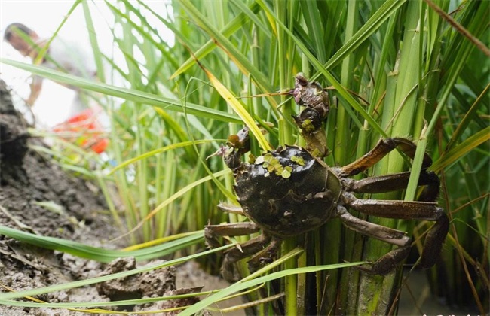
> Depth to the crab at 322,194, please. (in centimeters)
43.3 centimeters from the camera.
